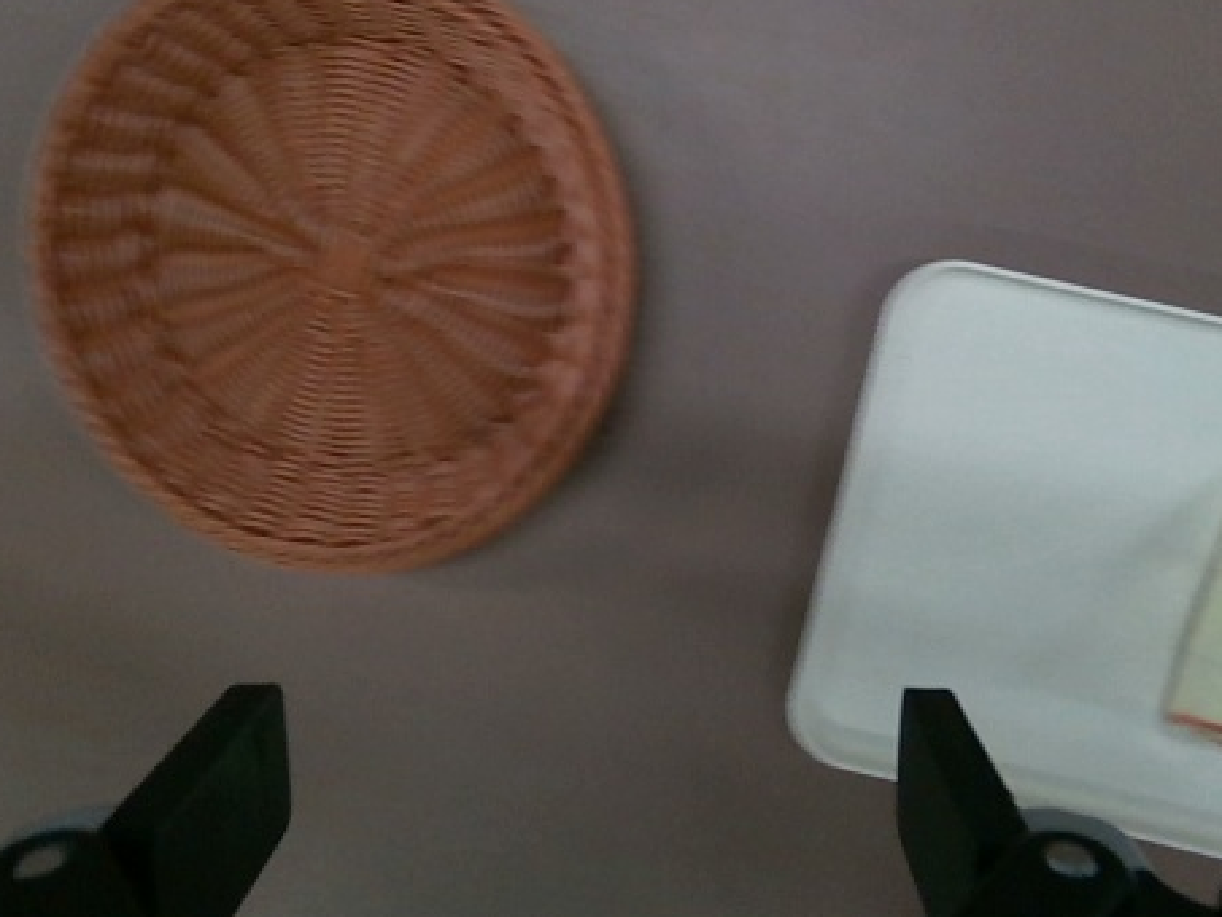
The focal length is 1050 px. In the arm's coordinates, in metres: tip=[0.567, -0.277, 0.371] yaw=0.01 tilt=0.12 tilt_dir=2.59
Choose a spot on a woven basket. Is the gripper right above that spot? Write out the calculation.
Woven basket: pixel (333, 246)
Spot straight below the gripper: (724, 397)
Error right in the picture ≈ -0.194 m
Error up in the picture ≈ 0.076 m
Picture right, in the arm's axes = (cos(yaw), sin(yaw)) = (cos(0.01), sin(0.01)) = (1.000, 0.010)
Picture up, in the arm's axes = (-sin(yaw), cos(yaw)) = (-0.010, 1.000)
Move = error right * picture right + error up * picture up = -0.194 * (1.000, 0.010) + 0.076 * (-0.010, 1.000) = (-0.195, 0.074) m
Goal = tip + move = (0.567, -0.277) + (-0.195, 0.074) = (0.372, -0.203) m
Distance to move = sqrt((-0.195)^2 + 0.074^2) = 0.209 m
Lined up (within 0.02 m)? 0.209 >= 0.02, so no
